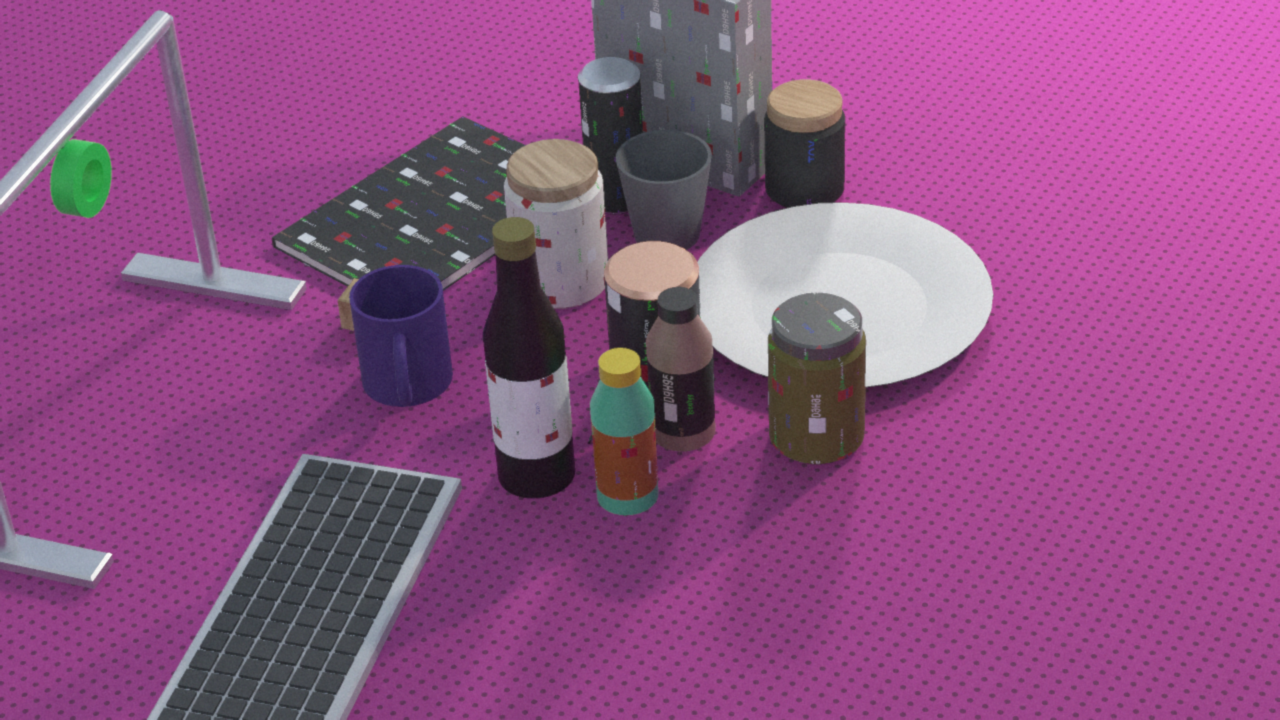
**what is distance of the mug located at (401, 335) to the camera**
1.9 m

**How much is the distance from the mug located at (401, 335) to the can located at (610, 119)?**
0.3 m

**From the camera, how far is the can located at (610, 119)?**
2.1 m

